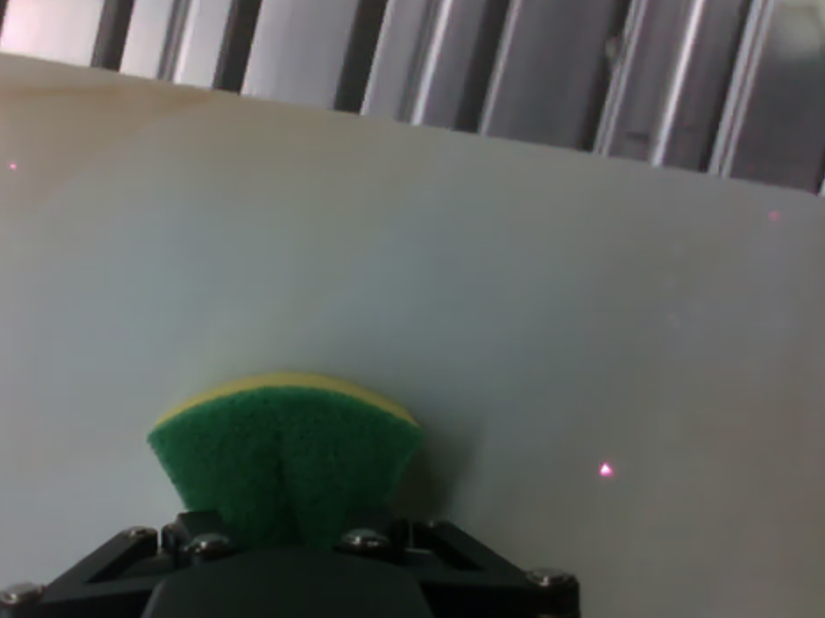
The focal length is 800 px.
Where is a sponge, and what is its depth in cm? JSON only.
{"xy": [284, 450], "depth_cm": 18.0}
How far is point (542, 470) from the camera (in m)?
0.266
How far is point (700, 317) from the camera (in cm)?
26.4
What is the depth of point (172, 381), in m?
0.264
